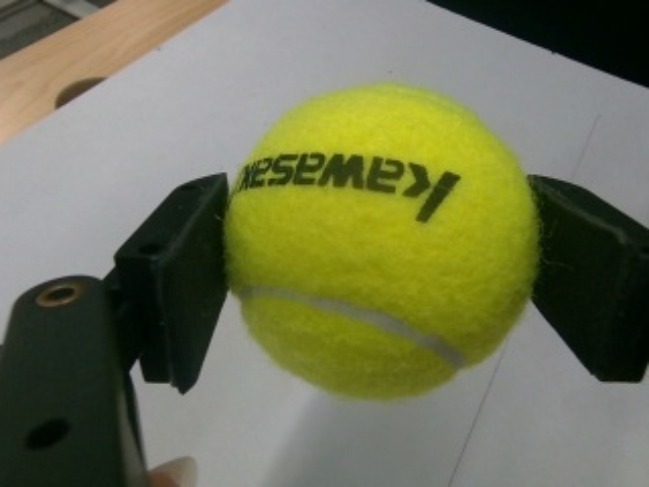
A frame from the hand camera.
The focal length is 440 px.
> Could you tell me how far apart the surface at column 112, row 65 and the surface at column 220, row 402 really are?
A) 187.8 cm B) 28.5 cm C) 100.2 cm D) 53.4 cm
B
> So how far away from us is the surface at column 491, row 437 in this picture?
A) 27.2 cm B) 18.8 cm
B
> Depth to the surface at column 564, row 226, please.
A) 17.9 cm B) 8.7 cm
B
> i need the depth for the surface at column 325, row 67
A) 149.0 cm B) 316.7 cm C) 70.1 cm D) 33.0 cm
D
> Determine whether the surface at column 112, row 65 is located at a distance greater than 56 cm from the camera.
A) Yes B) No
B
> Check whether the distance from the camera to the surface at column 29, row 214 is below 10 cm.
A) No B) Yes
A
